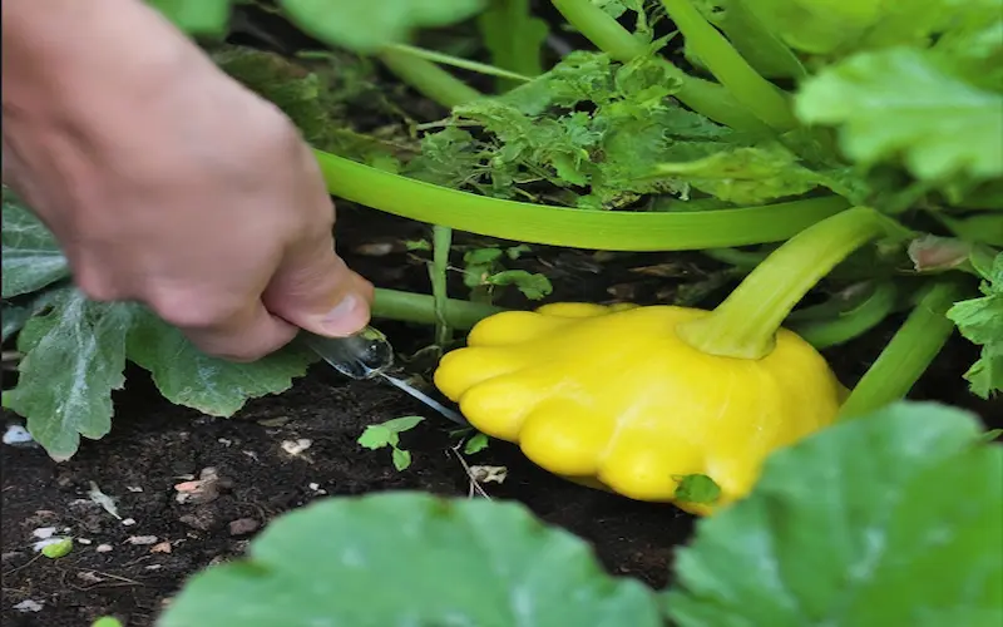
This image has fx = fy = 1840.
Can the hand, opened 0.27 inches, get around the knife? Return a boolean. false
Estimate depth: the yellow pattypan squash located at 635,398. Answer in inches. approx. 23.8 inches
